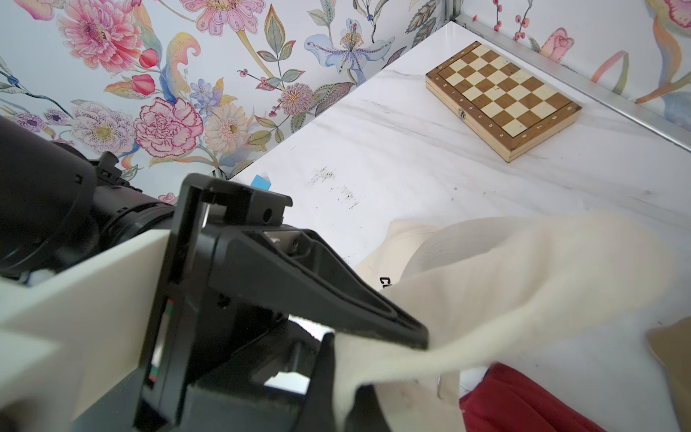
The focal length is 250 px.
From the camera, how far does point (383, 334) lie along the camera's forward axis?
86mm

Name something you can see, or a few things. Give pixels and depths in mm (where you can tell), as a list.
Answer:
- raised cream cap (512, 270)
- chessboard (501, 96): 438 mm

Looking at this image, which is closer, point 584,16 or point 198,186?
point 198,186

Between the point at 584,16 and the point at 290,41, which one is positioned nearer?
the point at 584,16

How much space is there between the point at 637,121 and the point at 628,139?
50 millimetres

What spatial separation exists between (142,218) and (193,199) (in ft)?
0.182

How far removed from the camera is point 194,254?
88mm

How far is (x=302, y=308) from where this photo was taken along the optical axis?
0.084 metres

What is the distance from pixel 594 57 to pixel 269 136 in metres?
0.689

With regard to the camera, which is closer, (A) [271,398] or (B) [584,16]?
(A) [271,398]

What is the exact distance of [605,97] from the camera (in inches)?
16.70

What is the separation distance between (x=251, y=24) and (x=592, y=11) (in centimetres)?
59.1

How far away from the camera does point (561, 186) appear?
1.256 feet

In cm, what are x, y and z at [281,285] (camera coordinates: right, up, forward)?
(-2.1, -2.1, 8.4)

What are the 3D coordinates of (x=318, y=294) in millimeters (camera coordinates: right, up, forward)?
(-9, -24, 84)

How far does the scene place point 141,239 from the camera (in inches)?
3.41

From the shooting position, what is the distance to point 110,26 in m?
0.408

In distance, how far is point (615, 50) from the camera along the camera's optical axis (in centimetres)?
39.3
